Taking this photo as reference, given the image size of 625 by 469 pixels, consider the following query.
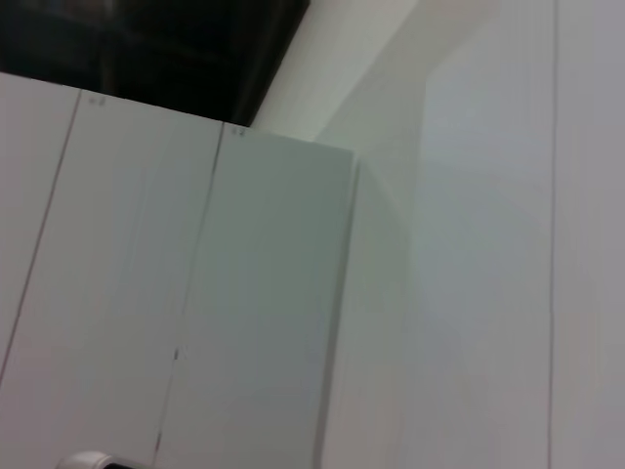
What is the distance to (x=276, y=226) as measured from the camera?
1428 millimetres

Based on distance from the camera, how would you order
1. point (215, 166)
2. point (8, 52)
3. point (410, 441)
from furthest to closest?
point (8, 52) → point (215, 166) → point (410, 441)

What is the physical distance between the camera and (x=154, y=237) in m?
1.358

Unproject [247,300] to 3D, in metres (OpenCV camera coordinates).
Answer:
(-0.165, 0.147, 1.364)

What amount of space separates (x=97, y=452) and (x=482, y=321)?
796 mm

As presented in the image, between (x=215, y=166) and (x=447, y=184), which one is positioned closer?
(x=447, y=184)

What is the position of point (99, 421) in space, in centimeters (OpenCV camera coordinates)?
(-45.1, 37.9, 122.5)

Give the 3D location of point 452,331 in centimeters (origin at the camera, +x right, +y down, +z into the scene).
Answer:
(20.1, 14.2, 89.0)

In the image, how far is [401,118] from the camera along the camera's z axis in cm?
126.9

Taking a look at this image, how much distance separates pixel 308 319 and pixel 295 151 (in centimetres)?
42.3

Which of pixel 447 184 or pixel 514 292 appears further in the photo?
pixel 447 184

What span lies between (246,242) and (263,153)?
23.4 centimetres

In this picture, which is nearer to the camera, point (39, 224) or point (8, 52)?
point (39, 224)

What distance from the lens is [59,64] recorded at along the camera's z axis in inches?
133.80

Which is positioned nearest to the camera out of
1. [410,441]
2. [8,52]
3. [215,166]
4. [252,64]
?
[410,441]

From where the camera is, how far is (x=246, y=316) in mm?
1354

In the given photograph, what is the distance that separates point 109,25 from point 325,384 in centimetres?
252.1

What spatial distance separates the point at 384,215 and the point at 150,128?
609mm

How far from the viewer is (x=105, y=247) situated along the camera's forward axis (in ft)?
4.350

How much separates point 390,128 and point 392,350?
1.676 ft

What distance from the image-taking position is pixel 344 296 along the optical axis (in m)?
1.388

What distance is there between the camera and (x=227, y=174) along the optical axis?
1439 mm

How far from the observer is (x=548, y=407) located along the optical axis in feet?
2.219
